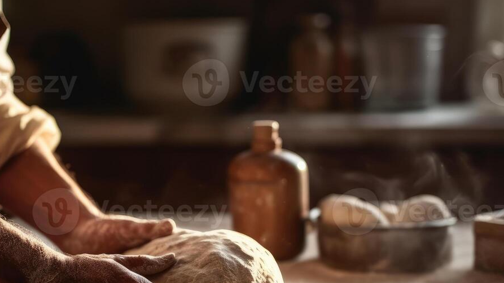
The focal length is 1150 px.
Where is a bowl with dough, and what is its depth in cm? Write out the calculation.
Pixel: (384, 235)
Opposite edges: (317, 231), (450, 237)
Apparent size = √((450 - 317)² + (237 - 231)²) = 133 px
Real size ≈ 18.1 cm
Distance from the camera = focal length · real size / apparent size = 1150 · 18.1 / 133 = 156.5 cm
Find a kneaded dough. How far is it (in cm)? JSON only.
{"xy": [222, 279], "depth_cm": 130.4}
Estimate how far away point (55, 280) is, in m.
1.27
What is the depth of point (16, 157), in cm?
161.1
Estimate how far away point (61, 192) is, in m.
1.58
